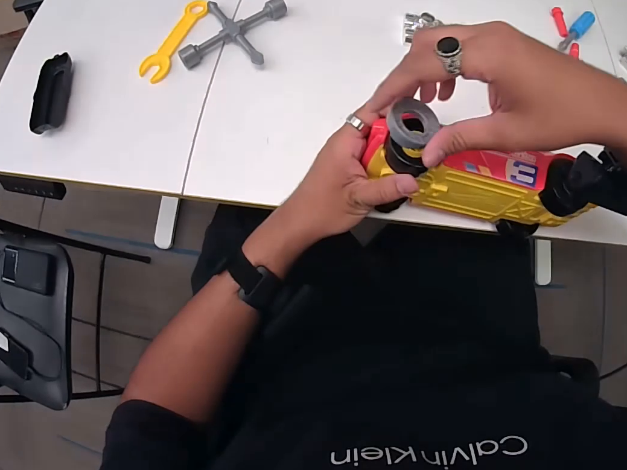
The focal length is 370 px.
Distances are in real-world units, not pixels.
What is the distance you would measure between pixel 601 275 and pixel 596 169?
128.5cm

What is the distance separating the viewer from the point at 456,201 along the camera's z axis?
12.69 inches

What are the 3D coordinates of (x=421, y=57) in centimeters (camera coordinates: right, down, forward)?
(5.9, -10.1, 18.7)

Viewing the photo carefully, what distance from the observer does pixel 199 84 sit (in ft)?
1.294

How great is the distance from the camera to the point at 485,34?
168 mm

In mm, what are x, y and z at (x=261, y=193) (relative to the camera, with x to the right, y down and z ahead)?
(-53, -42, 375)

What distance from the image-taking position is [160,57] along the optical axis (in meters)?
0.393

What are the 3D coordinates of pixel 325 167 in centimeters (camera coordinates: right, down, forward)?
(0.9, -5.6, 30.5)

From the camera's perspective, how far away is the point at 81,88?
39.1cm

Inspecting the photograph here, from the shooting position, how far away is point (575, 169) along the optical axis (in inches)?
8.81

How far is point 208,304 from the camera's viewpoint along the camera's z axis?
1.031ft

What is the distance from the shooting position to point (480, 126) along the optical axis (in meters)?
0.201

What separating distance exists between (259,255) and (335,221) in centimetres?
7.2

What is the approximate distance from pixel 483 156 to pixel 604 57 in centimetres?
43.4

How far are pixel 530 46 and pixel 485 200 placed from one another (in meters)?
0.172

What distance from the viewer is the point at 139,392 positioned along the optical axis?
0.998ft
